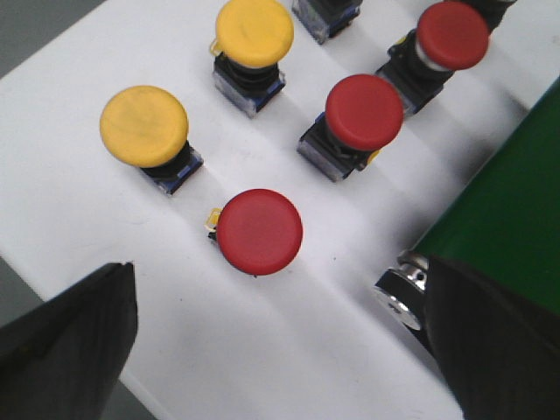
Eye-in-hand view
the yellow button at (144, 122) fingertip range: 11.6 cm
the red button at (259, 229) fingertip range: 7.6 cm
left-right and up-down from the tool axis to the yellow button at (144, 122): left by 5.9 cm; up by 3.3 cm
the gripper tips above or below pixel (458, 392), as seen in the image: above
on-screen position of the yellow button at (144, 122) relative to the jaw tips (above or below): above
